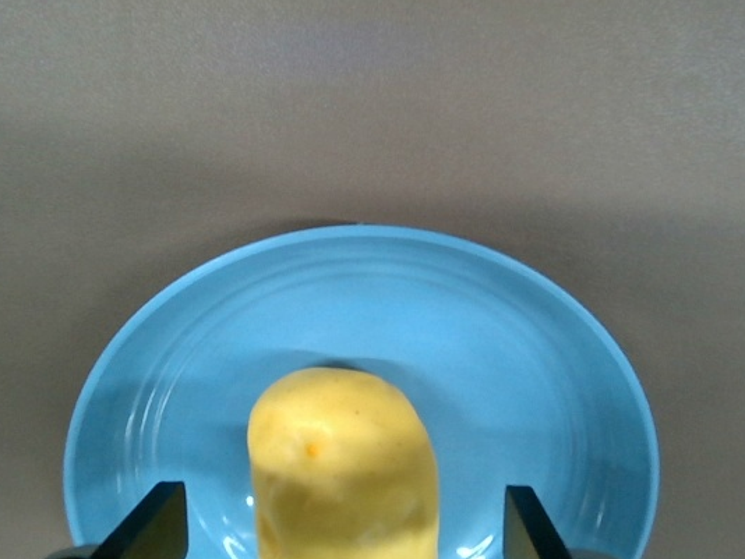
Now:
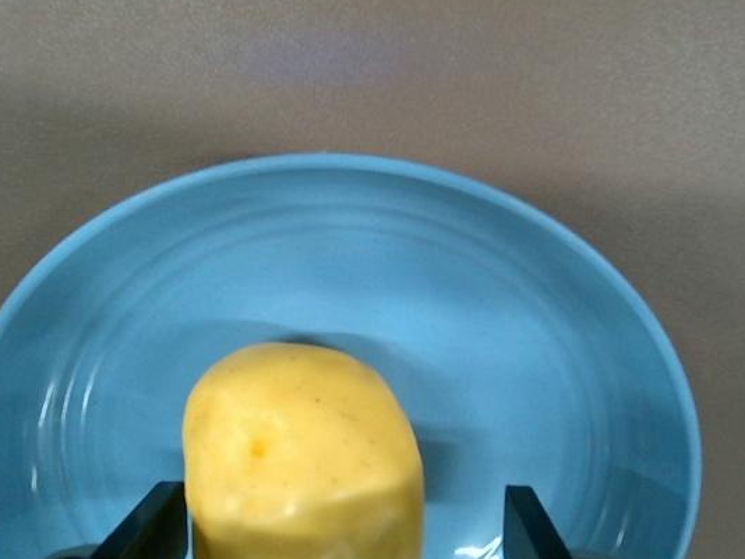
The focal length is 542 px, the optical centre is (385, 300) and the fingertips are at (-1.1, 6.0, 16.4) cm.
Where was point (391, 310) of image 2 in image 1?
[408, 339]
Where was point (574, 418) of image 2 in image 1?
[557, 421]
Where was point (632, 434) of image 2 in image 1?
[604, 434]
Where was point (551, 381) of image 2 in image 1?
[538, 392]
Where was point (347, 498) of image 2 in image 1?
[381, 487]
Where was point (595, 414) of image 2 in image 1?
[574, 418]
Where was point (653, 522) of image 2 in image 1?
[624, 505]
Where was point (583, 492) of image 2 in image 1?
[568, 483]
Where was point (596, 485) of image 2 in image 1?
[578, 476]
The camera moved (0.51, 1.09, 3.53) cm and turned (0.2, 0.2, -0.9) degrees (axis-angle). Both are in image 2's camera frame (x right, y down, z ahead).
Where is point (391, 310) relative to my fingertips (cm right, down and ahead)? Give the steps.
In image 1: (408, 339)
Lens distortion: small
With the camera's turn undone = (408, 339) rotated by (-0.2, -0.2, 0.9) degrees = (405, 341)
Disparity in y = 341 - 310 = 31 px
Pixels from centre = 341 - 300 = 41 px
Depth = (focal length * move down - pixels from centre * move ahead) / disparity = (542 * 1.09 - 41 * 3.53) / 31 = (590.78 - 144.73) / 31 = 446.05 / 31 = 14.4 cm
Right of the camera = (x - centre x) * depth / focal length = (391 - 385) * 14.4 / 542 = 0.2 cm
Down from the camera = (y - centre y) * depth / focal length = (310 - 300) * 14.4 / 542 = 0.3 cm
Offset = (right, down, depth) - fingertips = (0.2, 0.3, 14.4) - (-1.1, 6.0, 16.4) = (1.3, -5.7, -2.0) cm
Between the fingers? no
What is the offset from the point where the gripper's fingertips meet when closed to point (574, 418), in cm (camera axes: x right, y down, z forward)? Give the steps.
In image 1: (557, 421)
Lens distortion: small
With the camera's turn undone = (557, 421) rotated by (-0.2, -0.2, 0.9) degrees = (553, 426)
Disparity in x = 553 - 574 = -21 px
Pixels from centre = 553 - 385 = 168 px
Depth = (focal length * move right - pixels from centre * move ahead) / disparity = (542 * 0.51 - 168 * 3.53) / (-21) = (276.42 - 593.04) / (-21) = -316.62 / (-21) = 15.1 cm
Right of the camera = (x - centre x) * depth / focal length = (574 - 385) * 15.1 / 542 = 5.3 cm
Down from the camera = (y - centre y) * depth / focal length = (418 - 300) * 15.1 / 542 = 3.3 cm
Offset = (right, down, depth) - fingertips = (5.3, 3.3, 15.1) - (-1.1, 6.0, 16.4) = (6.4, -2.7, -1.3) cm
Between the fingers? no
